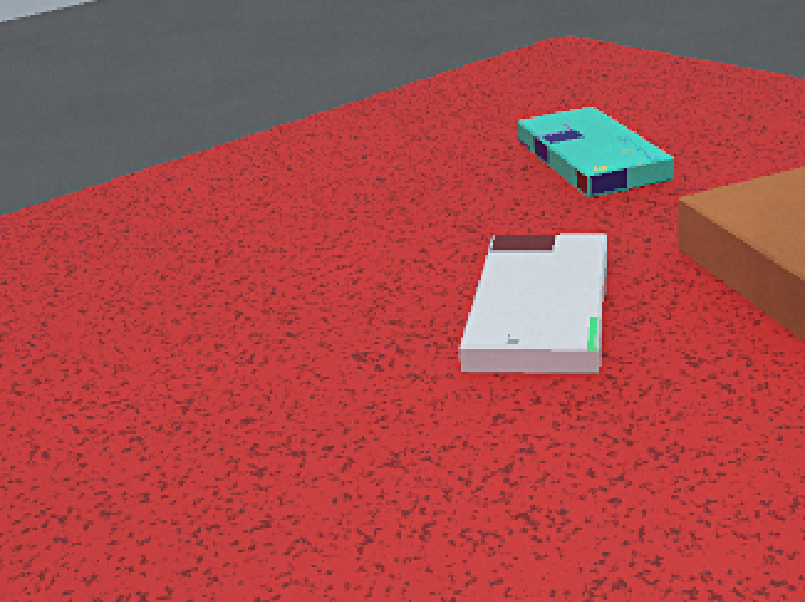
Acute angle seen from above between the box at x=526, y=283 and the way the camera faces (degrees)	16
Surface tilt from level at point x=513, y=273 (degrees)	0
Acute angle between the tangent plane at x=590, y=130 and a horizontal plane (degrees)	0
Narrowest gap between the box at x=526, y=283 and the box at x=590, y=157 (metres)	0.04
